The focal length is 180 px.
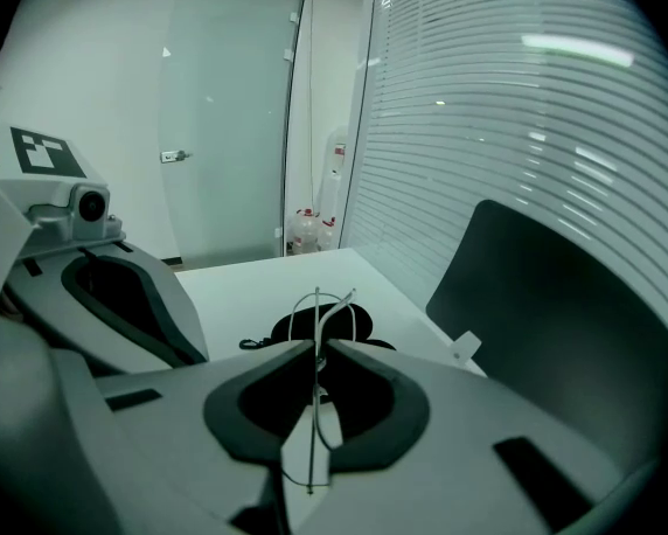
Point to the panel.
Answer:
(552, 320)

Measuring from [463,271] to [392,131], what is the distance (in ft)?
1.084

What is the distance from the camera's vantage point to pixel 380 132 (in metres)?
0.357

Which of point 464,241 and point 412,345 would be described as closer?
point 464,241

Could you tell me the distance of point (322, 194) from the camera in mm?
1595

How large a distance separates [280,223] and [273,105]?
2.893 feet

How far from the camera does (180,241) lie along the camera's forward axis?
1.043m

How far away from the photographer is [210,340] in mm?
230

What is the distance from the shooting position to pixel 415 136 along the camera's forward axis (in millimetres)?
287

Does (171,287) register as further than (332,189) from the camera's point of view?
No

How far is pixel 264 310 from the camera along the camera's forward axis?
302 millimetres

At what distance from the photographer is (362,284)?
1.336ft

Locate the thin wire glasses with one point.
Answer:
(313, 388)

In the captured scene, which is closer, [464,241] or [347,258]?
[464,241]

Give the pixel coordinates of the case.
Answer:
[331, 322]

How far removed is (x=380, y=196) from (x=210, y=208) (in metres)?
1.203

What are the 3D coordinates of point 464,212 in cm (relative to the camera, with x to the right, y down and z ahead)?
(21.9, -8.9, 25.2)

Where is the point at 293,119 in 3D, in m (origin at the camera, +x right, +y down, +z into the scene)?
(-0.297, -1.137, 1.077)

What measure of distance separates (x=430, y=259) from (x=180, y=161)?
142.8 cm

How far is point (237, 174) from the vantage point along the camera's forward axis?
101.9 cm
